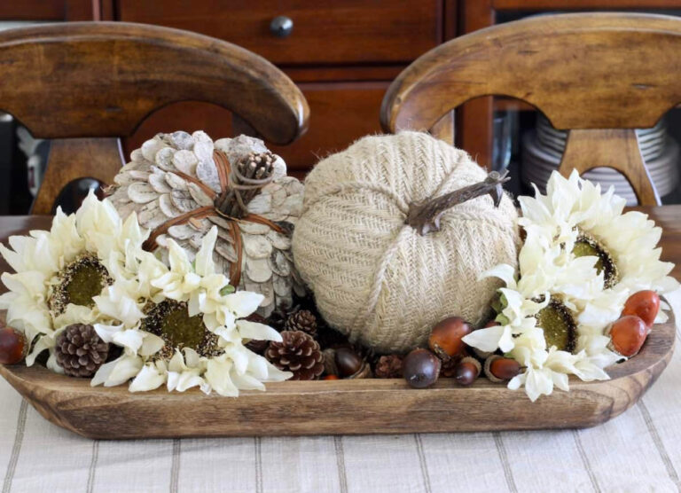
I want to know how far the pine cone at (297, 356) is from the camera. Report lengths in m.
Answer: Approximately 1.164 metres.
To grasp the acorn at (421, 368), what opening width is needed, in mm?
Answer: Something like 29 millimetres.
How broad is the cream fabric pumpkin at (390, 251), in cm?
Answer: I'd say 18.2 centimetres.
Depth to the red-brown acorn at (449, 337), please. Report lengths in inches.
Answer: Depth: 44.9 inches.
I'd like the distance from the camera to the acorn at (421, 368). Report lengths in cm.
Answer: I'd estimate 111.8 centimetres.
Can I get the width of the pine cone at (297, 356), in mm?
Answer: I'd put it at 49 millimetres.
